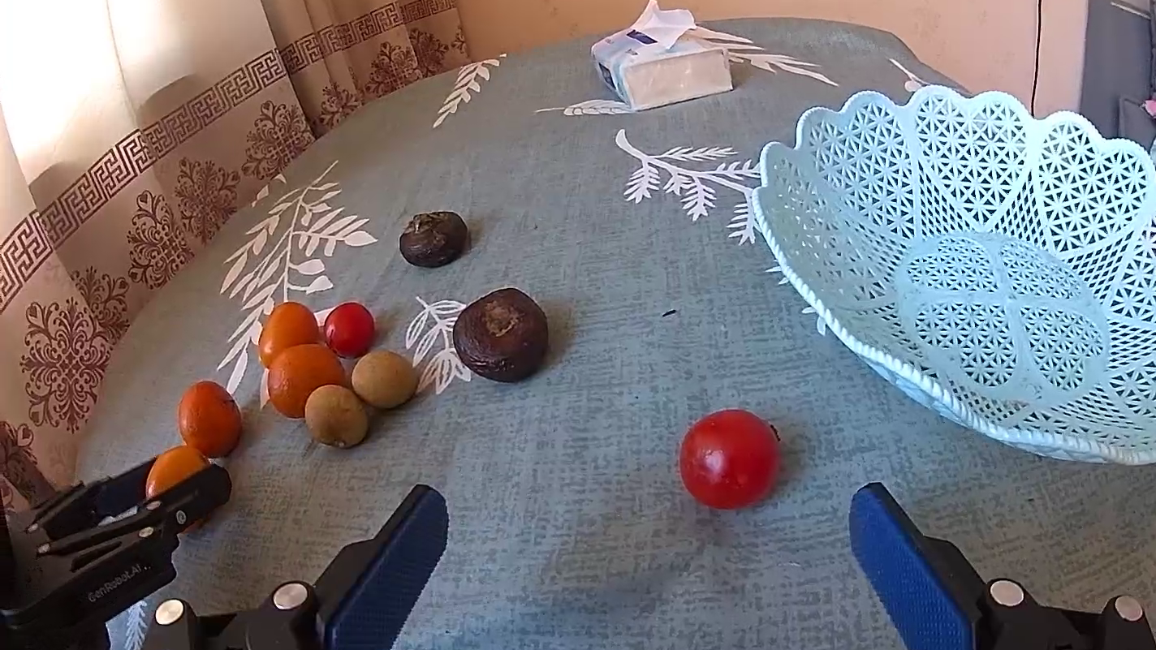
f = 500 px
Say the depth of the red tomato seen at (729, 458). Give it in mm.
The camera is 130 mm from the red tomato seen at (729, 458).

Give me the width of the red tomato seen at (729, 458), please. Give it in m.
0.029 m wide.

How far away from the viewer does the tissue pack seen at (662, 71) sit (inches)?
The camera is 13.9 in from the tissue pack seen at (662, 71).

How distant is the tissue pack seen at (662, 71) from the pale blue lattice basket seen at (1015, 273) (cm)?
About 30.0 cm.

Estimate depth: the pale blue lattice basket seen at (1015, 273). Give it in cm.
It's about 17.5 cm away.

